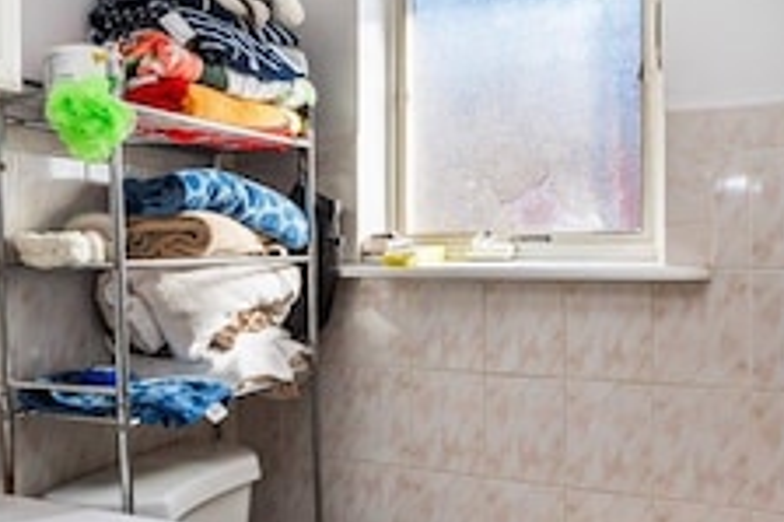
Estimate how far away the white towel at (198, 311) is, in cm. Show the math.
Edges: (96, 306), (302, 295)
True span ≈ 33.6 cm
Span in the image = √((302 − 96)² + (306 − 295)²) = 206 px
Focal length ≈ 840 px
Depth = focal length × true span ÷ span in the image = 840 × 33.6 ÷ 206 = 137.0 cm
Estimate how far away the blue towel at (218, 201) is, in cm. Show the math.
Edges: (124, 182), (309, 223)
True span ≈ 32.1 cm
Span in the image = √((309 − 124)² + (223 − 182)²) = 189 px
Depth = focal length × true span ÷ span in the image = 840 × 32.1 ÷ 189 = 142.7 cm
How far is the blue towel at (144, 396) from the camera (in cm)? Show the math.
Edges: (19, 389), (230, 407)
True span ≈ 32.5 cm
Span in the image = √((230 − 19)² + (407 − 389)²) = 212 px
Depth = focal length × true span ÷ span in the image = 840 × 32.5 ÷ 212 = 128.8 cm
